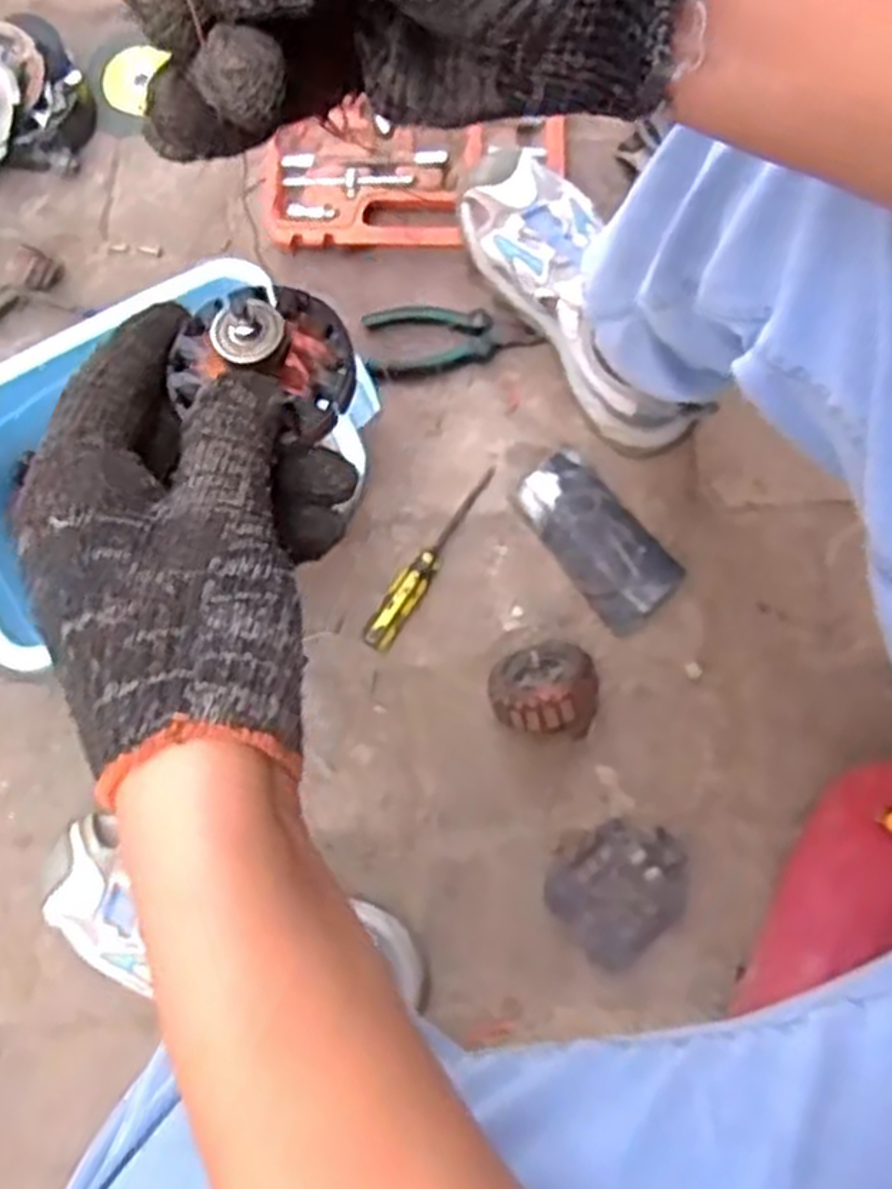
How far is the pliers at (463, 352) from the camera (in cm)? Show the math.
Opposite edges: (364, 364), (534, 340)
Physical size across the line of sight ≈ 14.2 cm
Size in pixels = √((534 − 364)² + (364 − 340)²) = 172 px
Focal length ≈ 1050 px
Depth = focal length × physical size ÷ size in pixels = 1050 × 14.2 ÷ 172 = 86.7 cm
